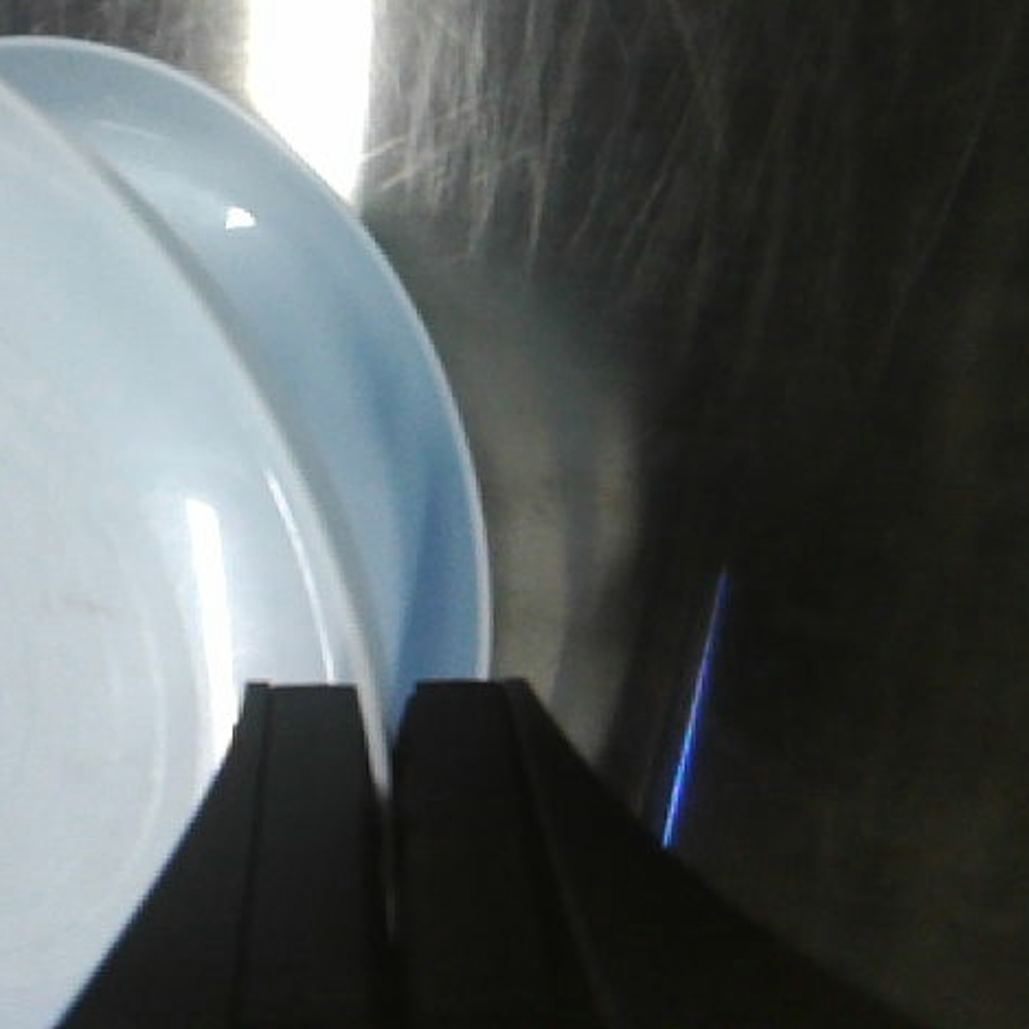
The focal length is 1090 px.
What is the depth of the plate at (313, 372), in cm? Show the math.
Physical span ≈ 12.8 cm
Edge pixels: (107, 47), (488, 647)
Span in the image = sqrt((488 - 107)^2 + (647 - 47)^2) = 711 px
Distance = focal length * physical span / span in the image = 1090 * 12.8 / 711 = 19.6 cm
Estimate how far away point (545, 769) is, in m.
0.090
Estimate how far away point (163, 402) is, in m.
0.139
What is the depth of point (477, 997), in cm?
7.0
